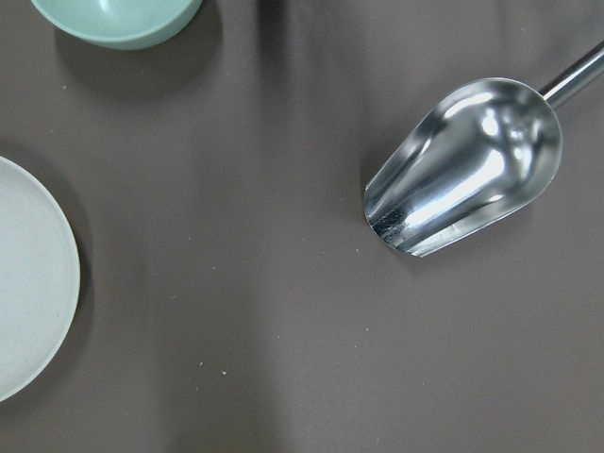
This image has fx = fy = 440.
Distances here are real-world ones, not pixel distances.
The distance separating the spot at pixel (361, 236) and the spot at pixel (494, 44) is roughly 191 millimetres.
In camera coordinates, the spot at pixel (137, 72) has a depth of 353 millimetres.
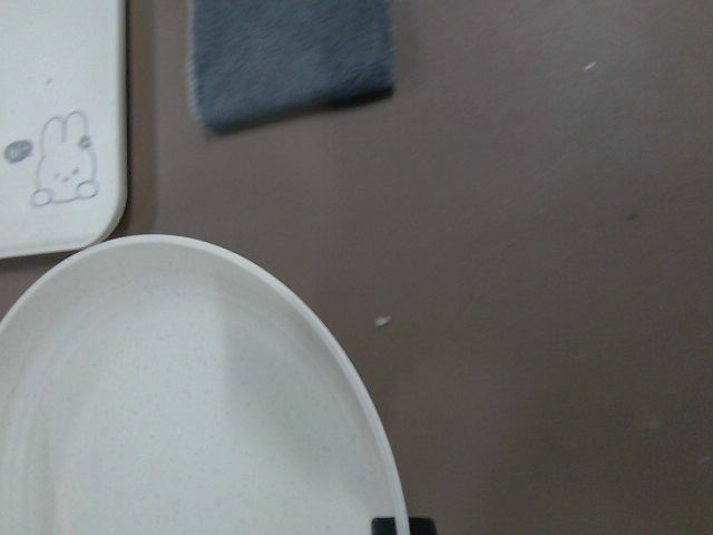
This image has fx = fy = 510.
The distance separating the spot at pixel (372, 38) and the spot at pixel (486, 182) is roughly 100 millimetres.
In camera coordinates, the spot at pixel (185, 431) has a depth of 199 millimetres.
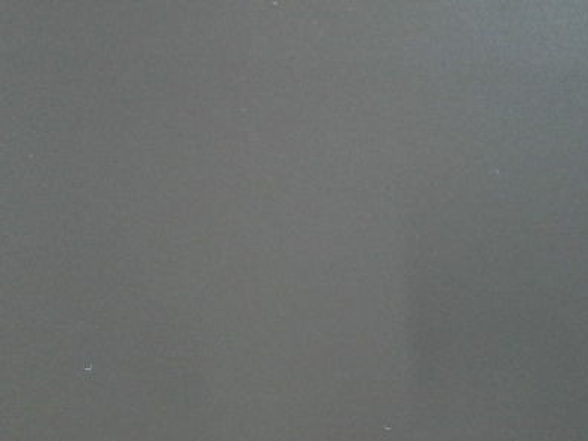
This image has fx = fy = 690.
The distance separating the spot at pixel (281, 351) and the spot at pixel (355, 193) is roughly 72 millimetres.
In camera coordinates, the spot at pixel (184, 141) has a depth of 287 millimetres.
